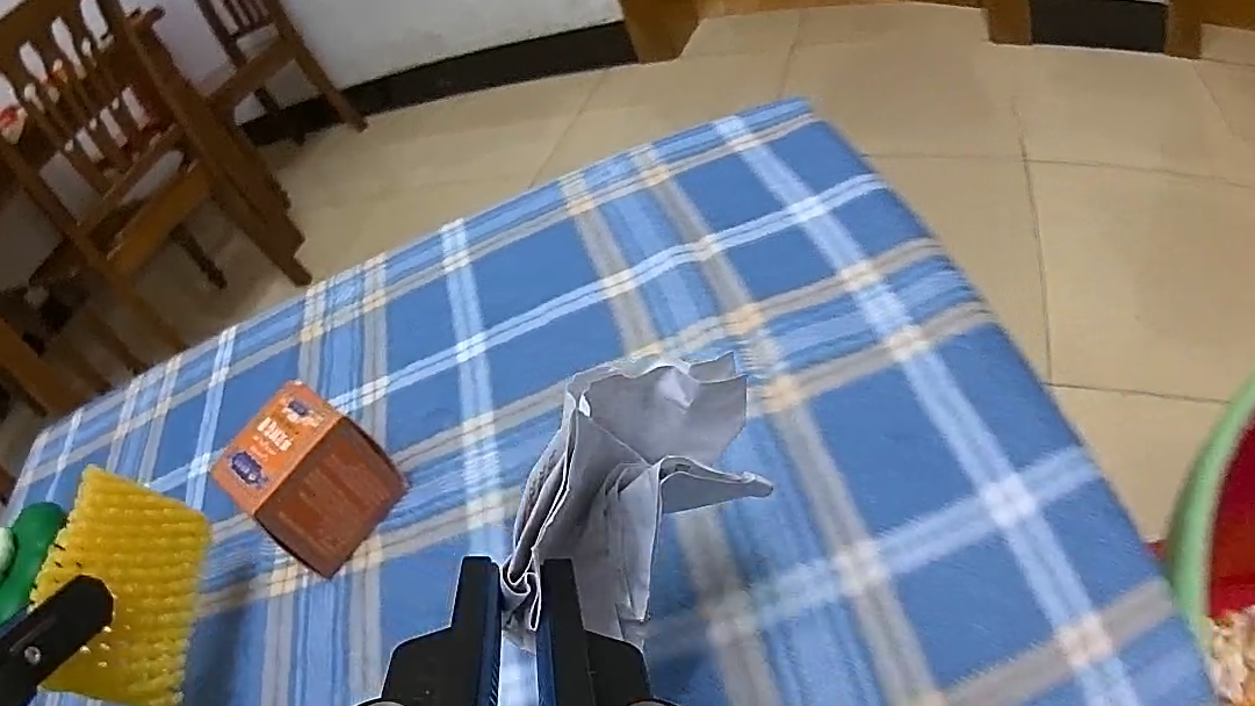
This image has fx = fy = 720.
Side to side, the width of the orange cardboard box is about 6.0 cm.
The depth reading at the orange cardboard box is 23.0 cm.
